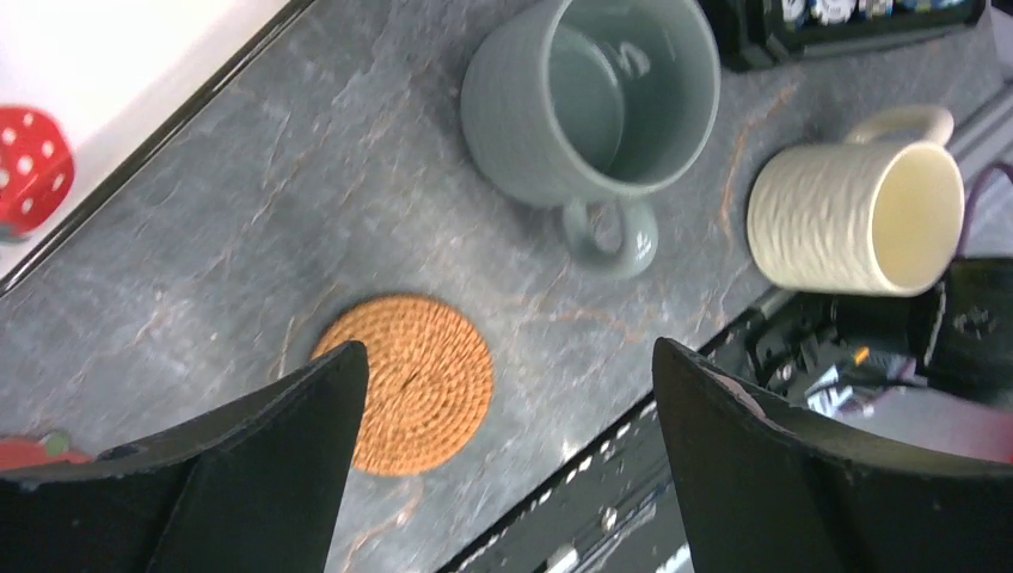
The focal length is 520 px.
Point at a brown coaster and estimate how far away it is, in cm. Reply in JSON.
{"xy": [430, 361], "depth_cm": 27.7}
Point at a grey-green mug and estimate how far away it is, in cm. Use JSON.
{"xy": [589, 92], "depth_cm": 29.3}
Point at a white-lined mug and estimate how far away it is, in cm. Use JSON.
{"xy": [855, 202], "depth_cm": 29.0}
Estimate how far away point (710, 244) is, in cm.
35.0
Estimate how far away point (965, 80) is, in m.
0.439
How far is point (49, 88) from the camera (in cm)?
20.1
